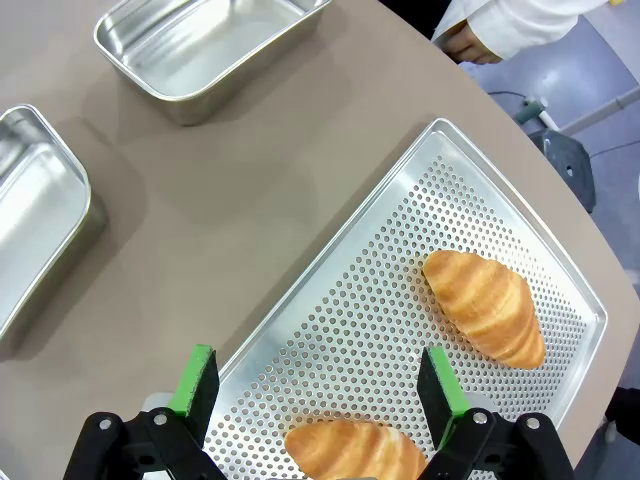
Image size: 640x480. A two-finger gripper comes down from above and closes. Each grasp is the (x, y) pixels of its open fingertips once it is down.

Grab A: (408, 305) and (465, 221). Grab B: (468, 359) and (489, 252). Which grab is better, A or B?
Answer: B

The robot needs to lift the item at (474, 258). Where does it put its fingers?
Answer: [[486, 365], [490, 256]]

